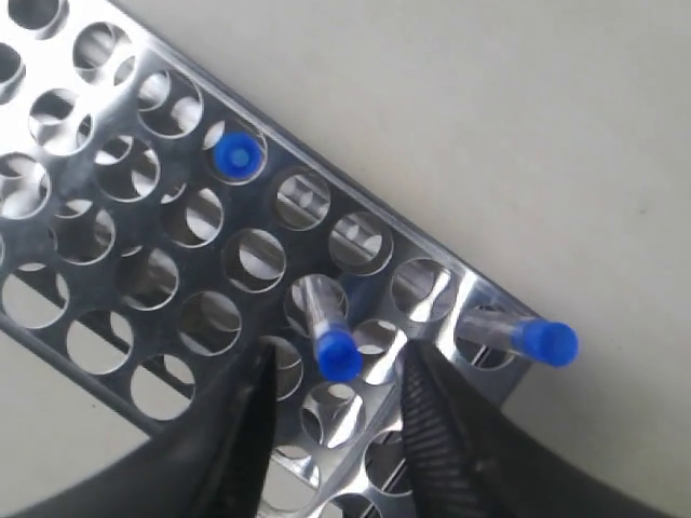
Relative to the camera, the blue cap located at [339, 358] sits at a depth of 6 inches.
